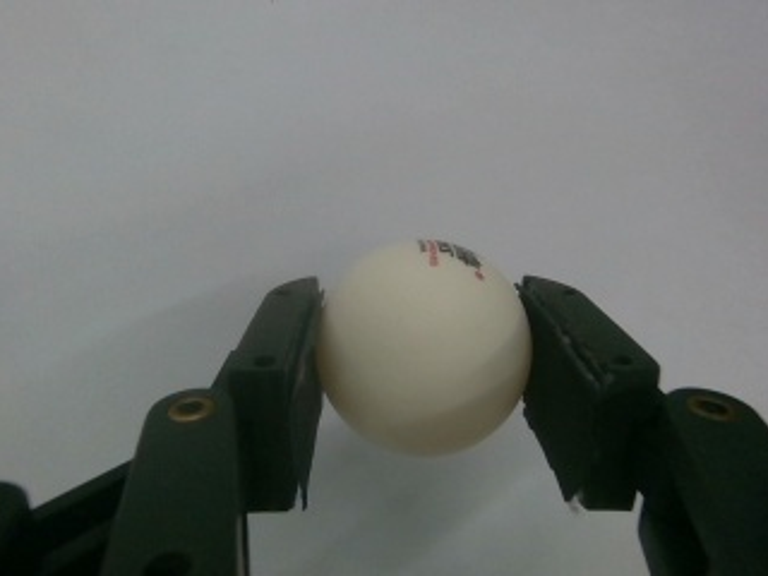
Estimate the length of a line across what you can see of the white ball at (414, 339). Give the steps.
Actual size ≈ 3.3 cm
Edges: (348, 273), (499, 424)
Size in pixels = √((499 - 348)² + (424 - 273)²) = 214 px
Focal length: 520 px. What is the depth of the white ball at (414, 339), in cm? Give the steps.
Distance = focal length · actual size / size in pixels = 520 · 3.3 / 214 = 8.0 cm
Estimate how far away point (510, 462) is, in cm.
14.5
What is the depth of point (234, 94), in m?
0.204
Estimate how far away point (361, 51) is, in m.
0.233
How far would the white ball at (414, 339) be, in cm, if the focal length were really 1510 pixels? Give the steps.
Distance = focal length · actual size / size in pixels = 1510 · 3.3 / 214 = 23.3 cm
